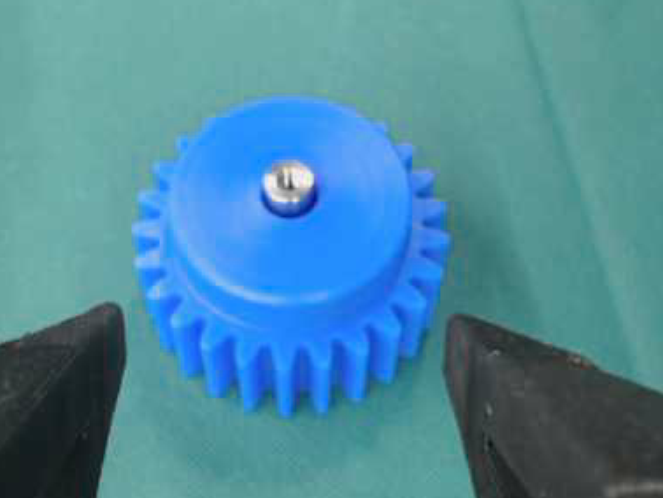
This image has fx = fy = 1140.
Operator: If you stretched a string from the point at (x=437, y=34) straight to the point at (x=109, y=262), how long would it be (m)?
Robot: 0.124 m
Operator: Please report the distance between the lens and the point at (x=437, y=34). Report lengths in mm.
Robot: 355 mm
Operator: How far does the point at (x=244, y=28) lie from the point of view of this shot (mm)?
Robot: 354 mm
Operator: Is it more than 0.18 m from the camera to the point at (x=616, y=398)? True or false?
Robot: false
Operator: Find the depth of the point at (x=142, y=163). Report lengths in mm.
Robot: 329 mm
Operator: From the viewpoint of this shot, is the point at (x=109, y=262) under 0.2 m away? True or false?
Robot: false
